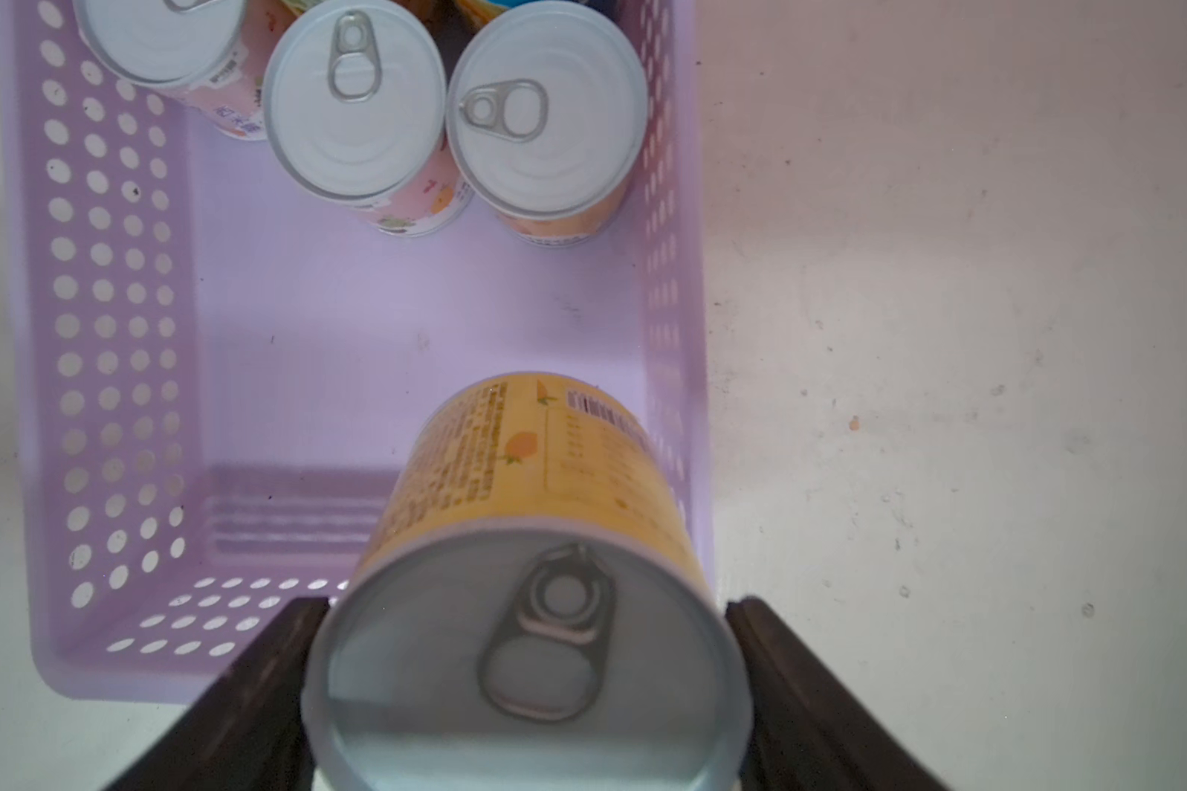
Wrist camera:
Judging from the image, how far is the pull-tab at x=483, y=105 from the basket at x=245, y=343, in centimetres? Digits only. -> 17.7
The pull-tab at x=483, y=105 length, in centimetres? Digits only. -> 3.4
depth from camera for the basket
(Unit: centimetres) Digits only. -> 26.7
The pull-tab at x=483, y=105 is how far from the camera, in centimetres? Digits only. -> 19.3
